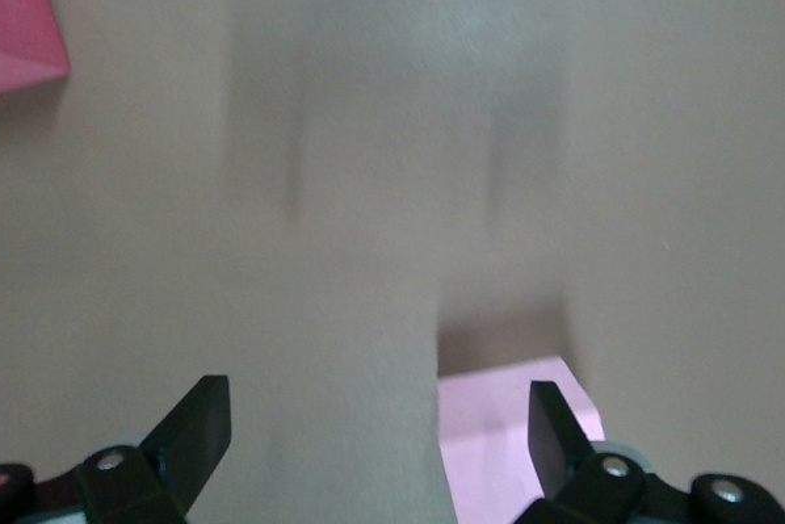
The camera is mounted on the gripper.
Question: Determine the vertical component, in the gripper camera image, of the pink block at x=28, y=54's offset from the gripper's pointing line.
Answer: Up 12.7 centimeters.

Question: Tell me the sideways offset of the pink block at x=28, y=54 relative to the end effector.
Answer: Left 15.8 centimeters.

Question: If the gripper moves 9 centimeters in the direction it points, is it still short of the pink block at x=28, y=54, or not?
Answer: No.

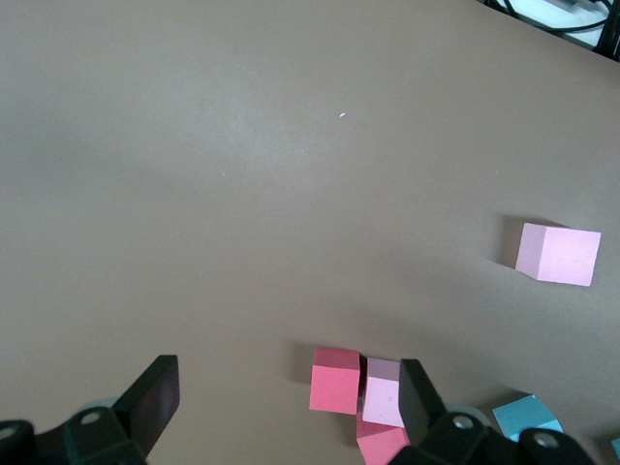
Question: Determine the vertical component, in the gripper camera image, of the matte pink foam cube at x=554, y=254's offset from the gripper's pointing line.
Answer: Up 1.9 centimeters.

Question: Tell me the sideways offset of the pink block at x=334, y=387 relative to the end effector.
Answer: Right 3.7 centimeters.

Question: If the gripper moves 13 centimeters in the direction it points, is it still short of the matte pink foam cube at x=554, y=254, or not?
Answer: Yes.

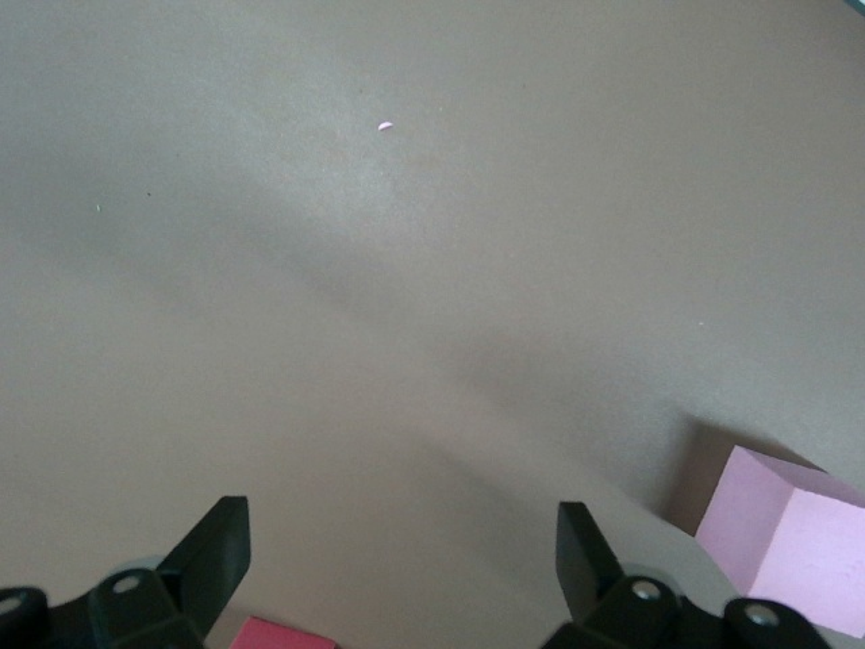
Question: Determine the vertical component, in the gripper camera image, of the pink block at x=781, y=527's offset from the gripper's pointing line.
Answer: Down 4.1 centimeters.

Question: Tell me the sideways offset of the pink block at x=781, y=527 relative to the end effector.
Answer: Right 17.7 centimeters.

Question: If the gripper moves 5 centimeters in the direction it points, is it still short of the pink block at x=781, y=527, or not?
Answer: Yes.

